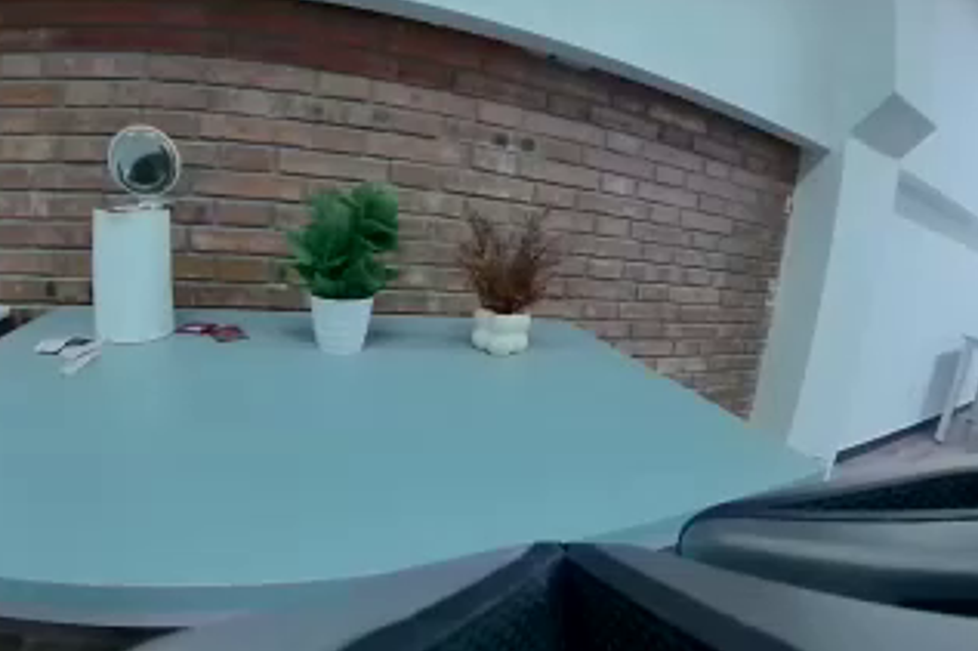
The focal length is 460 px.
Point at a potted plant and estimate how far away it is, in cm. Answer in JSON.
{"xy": [337, 251], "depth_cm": 66.2}
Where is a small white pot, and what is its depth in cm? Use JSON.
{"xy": [337, 322], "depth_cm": 69.9}
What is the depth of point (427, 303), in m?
1.057
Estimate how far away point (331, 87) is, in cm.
85.1
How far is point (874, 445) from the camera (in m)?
2.345
